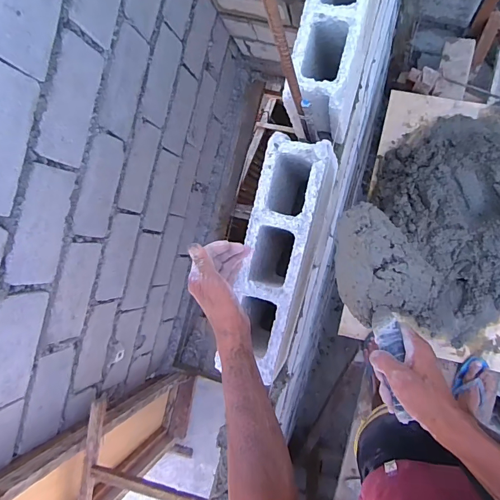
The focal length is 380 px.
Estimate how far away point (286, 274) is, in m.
0.601
